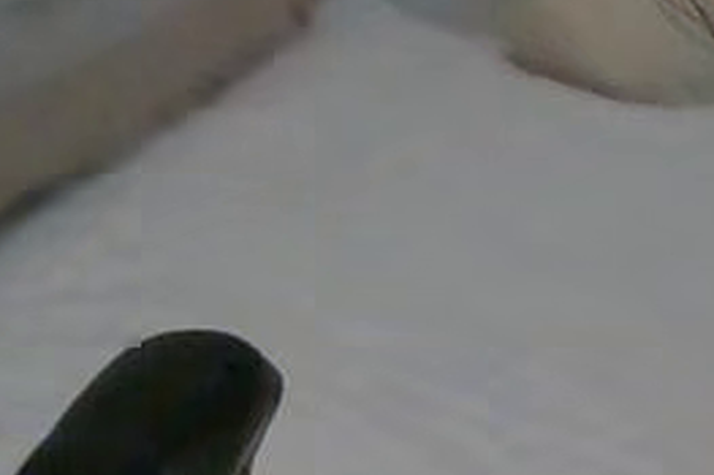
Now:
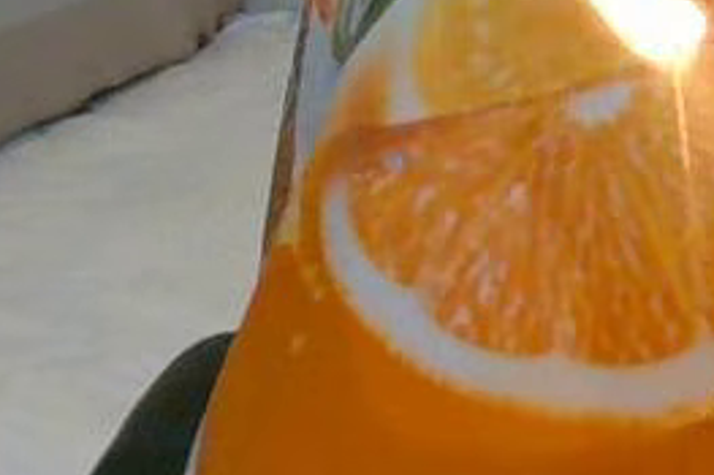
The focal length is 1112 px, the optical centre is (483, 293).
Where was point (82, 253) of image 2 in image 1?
[255, 257]
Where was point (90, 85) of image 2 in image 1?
[212, 77]
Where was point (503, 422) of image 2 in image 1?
out of view
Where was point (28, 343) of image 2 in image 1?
hidden
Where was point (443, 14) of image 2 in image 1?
out of view
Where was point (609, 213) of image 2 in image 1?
out of view
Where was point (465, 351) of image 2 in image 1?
out of view
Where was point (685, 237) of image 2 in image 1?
out of view
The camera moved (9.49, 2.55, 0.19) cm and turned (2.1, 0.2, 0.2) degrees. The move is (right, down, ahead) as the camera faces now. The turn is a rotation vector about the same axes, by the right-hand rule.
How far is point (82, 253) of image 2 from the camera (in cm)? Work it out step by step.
Same point in image 1: (255, 257)
Lens distortion: small
Without the rotation = (255, 257) rotated by (-2.1, -0.2, -0.2) degrees = (251, 299)
Parallax in x = 251 - 82 = 169 px
Pixels from centre = 251 - 483 = -232 px
Depth = (focal length * move right - pixels from centre * move ahead) / parallax = (1112 * 9.49 - (-232) * 0.19) / 169 = (10552.88 - (-44.08)) / 169 = 10596.96 / 169 = 62.7 cm
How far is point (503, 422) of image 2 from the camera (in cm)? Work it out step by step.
Same point in image 1: out of view, so can't triangulate
Depth by eye ≈ 6.0 cm
